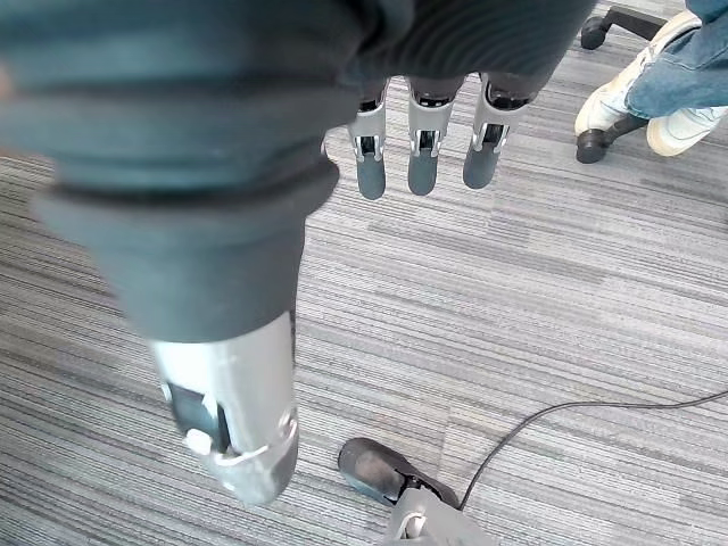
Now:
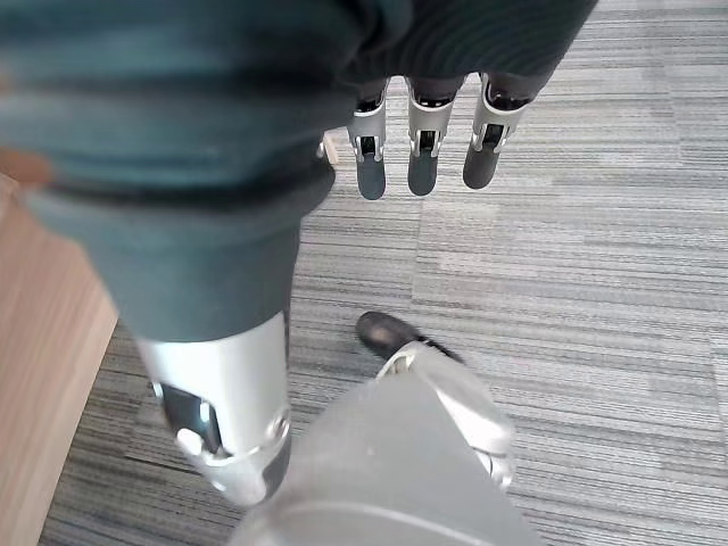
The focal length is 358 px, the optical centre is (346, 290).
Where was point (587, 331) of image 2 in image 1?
[348, 379]
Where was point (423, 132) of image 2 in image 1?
on the gripper
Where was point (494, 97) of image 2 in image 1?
on the gripper
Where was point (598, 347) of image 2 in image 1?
[353, 396]
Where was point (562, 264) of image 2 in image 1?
[346, 311]
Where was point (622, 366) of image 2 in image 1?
[367, 418]
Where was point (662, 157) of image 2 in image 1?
[468, 223]
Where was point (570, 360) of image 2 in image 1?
[323, 404]
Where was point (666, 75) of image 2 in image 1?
hidden
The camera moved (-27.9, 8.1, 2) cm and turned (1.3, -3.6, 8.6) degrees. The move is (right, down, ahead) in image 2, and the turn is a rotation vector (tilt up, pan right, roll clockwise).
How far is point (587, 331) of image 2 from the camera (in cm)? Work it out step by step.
Same point in image 1: (348, 379)
Lens distortion: small
With the camera's turn undone = (348, 379) rotated by (-1.3, 3.6, -8.6) degrees = (385, 385)
Disparity in x = 385 - 587 = -202 px
Pixels from centre = 385 - 346 = 39 px
Depth = (focal length · move right - pixels from centre · move ahead) / disparity = (358 · (-27.9) - 39 · 2) / (-202) = (-9988.2 - 78) / (-202) = -10066.2 / (-202) = 49.8 cm
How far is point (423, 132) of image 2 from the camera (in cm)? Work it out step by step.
Same point in image 1: it moves with the camera, so can't triangulate
Depth by eye ≈ 15.4 cm
